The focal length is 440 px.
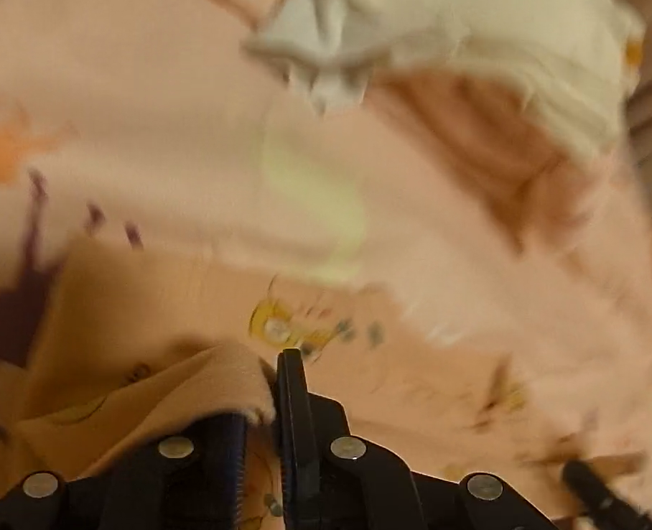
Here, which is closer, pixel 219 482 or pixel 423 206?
pixel 219 482

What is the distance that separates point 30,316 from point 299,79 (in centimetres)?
19.5

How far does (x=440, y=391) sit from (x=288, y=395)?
0.144 meters

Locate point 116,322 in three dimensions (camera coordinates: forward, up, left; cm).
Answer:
(12.8, -1.9, 6.6)

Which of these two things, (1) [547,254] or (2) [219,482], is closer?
(2) [219,482]

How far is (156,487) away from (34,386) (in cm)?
7.3

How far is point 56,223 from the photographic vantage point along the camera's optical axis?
0.127 m

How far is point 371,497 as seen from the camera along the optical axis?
67mm

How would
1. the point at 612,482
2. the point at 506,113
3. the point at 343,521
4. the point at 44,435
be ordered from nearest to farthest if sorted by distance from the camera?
the point at 343,521, the point at 44,435, the point at 612,482, the point at 506,113

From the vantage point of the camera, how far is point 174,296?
0.472 ft

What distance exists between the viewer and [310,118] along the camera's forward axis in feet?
0.766

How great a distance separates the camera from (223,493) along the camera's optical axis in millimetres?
71

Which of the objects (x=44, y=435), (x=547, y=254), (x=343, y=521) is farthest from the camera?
(x=547, y=254)

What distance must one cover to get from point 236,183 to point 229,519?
0.140 metres

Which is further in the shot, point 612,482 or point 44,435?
point 612,482

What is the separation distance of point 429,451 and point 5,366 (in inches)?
7.27

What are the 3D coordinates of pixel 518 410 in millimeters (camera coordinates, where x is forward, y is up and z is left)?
(254, -93, -126)

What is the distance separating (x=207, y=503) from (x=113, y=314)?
8.1cm

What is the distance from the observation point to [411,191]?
0.870 ft

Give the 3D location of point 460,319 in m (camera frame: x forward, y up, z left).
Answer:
(0.251, -0.032, -0.080)

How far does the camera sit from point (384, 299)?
21.6 cm

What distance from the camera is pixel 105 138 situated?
0.466 ft

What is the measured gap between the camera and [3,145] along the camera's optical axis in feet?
0.371
